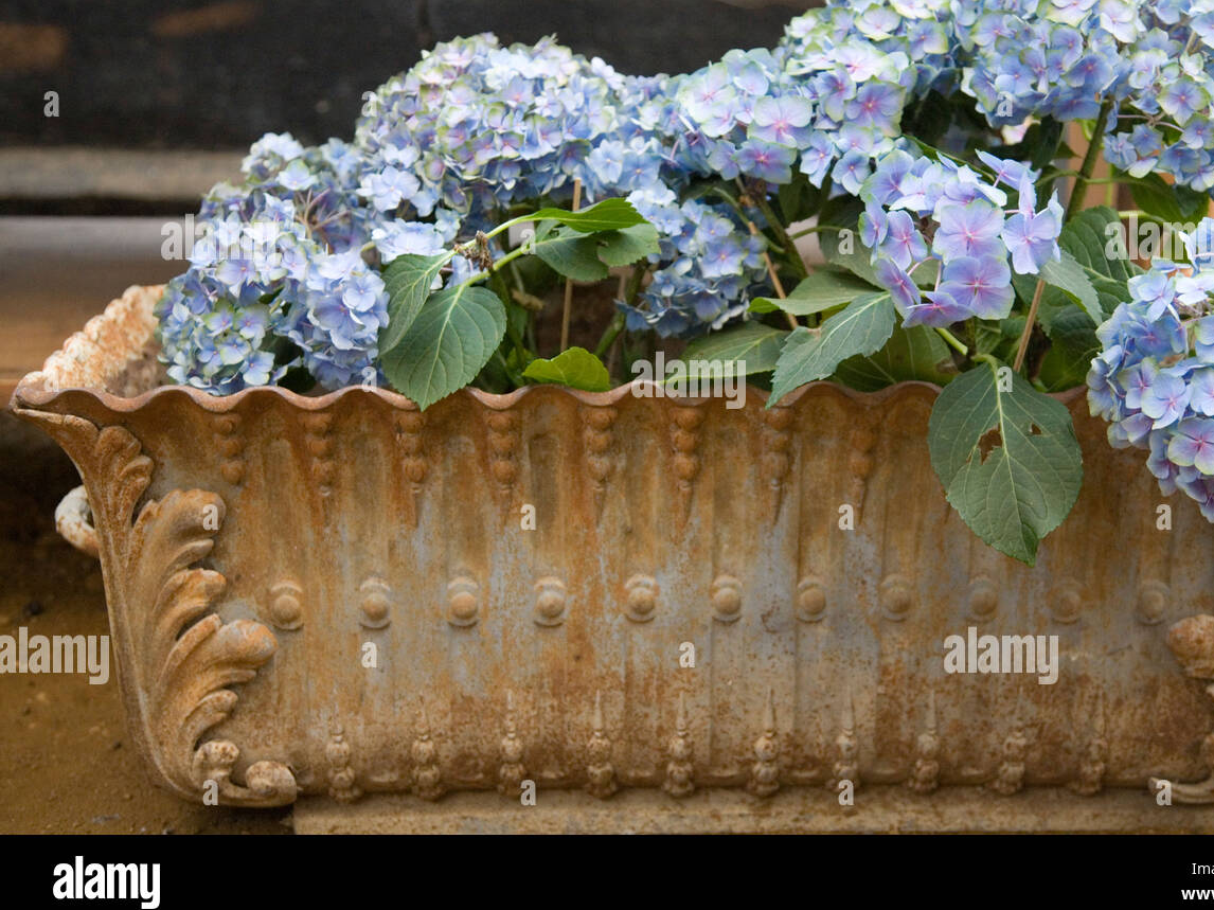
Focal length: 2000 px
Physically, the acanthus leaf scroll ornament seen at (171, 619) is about 232mm in length.
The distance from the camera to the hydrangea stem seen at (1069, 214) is 1200mm.
